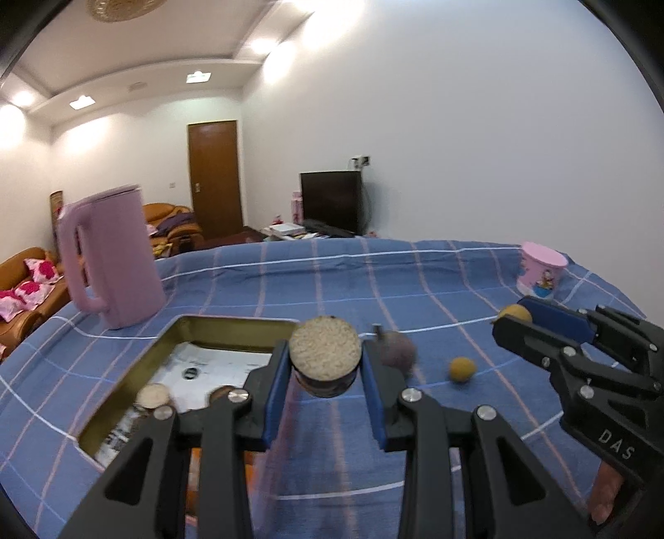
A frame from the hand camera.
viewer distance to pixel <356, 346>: 11.3 centimetres
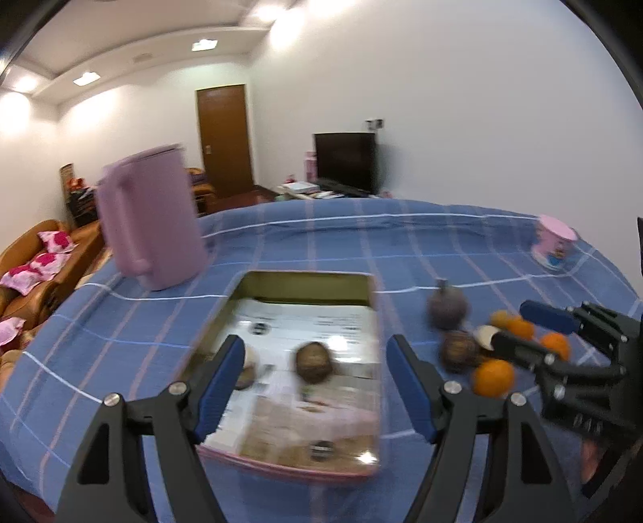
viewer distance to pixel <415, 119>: 120.3 centimetres
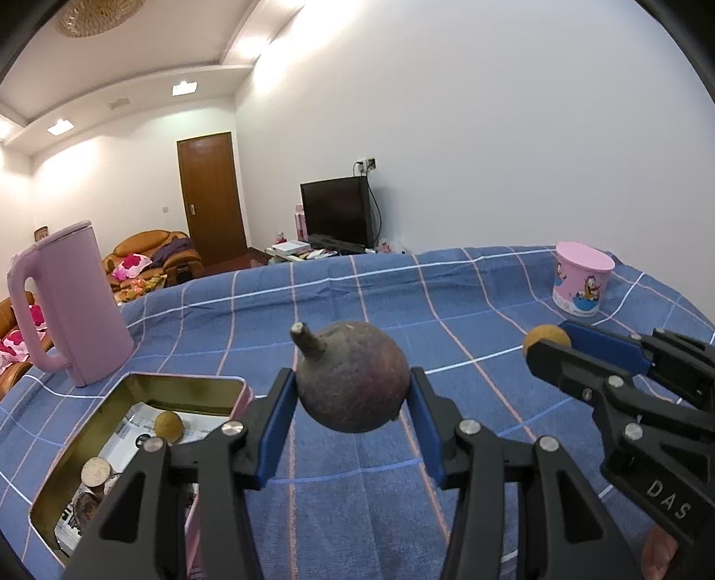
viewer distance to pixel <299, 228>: 236.7 centimetres
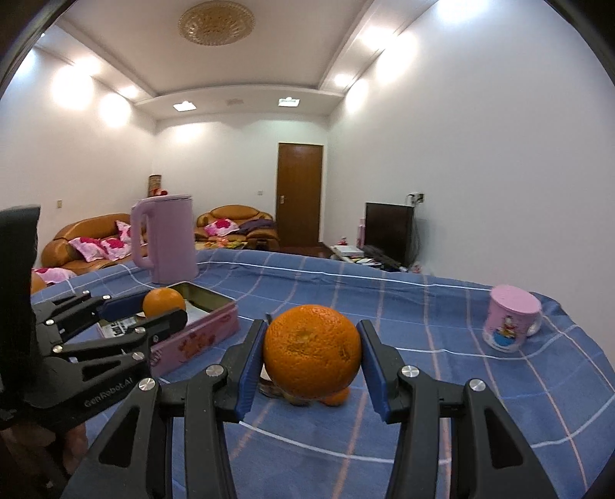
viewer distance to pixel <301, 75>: 266.8 centimetres
